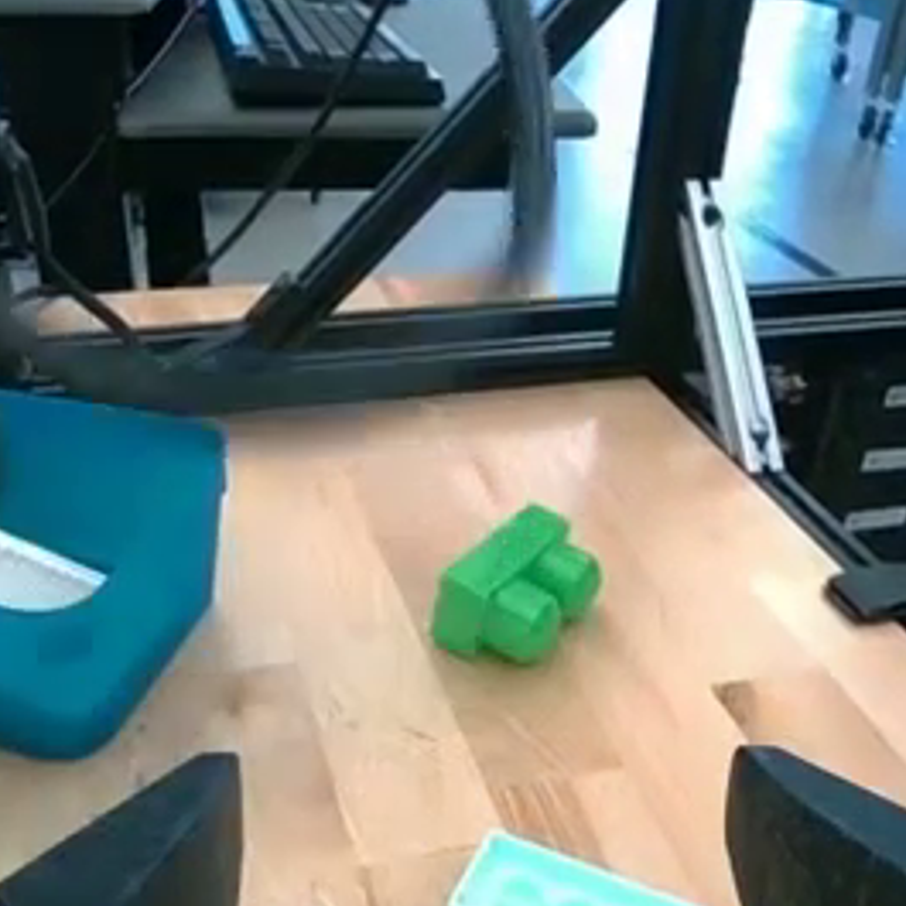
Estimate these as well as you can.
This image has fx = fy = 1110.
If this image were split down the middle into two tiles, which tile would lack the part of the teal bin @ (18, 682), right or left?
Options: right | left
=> right
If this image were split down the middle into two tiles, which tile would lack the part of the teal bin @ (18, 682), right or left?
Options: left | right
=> right
